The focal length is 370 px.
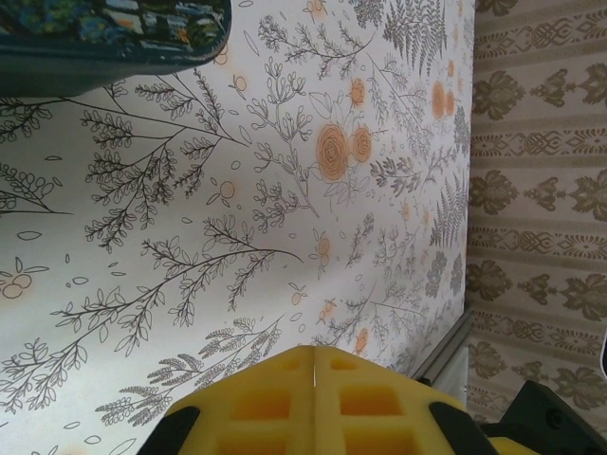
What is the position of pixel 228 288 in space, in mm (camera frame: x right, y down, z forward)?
(-41, 32, 193)

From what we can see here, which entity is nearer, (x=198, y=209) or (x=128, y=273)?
(x=128, y=273)

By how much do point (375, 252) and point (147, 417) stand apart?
0.701ft

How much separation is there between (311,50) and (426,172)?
0.710ft

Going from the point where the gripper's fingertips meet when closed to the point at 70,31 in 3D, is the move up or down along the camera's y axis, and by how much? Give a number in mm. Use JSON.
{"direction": "up", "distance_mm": 68}

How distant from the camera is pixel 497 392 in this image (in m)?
0.607

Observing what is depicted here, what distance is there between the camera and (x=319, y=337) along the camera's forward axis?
0.869 ft

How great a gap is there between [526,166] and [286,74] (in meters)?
0.449

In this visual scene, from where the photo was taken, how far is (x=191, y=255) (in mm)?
174

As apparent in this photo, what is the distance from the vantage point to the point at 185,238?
17.1 centimetres

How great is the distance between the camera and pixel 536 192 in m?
0.521

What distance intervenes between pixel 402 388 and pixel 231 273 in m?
0.138

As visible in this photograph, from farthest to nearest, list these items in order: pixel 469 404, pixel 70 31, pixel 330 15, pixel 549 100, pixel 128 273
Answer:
1. pixel 469 404
2. pixel 549 100
3. pixel 330 15
4. pixel 128 273
5. pixel 70 31

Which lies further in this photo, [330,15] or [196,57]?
[330,15]

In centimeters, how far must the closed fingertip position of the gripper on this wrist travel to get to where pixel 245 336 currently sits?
12.1

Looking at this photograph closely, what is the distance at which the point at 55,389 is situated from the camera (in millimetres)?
133

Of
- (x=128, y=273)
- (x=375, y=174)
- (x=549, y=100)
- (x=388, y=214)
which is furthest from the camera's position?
(x=549, y=100)

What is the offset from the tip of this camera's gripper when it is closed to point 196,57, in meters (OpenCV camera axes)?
(-0.027, -0.073, -0.011)

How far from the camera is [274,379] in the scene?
0.240ft

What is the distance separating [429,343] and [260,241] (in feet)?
1.096

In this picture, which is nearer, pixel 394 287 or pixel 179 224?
pixel 179 224

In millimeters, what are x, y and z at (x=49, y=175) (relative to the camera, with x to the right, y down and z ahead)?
(-89, -18, 126)

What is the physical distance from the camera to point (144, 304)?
158mm

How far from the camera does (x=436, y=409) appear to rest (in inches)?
2.44

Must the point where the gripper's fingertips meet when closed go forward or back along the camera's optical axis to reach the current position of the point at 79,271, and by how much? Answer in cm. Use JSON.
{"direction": "forward", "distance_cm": 4.2}

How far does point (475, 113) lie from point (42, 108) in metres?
0.565

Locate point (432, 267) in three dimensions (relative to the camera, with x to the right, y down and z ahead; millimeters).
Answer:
(149, 47, 438)
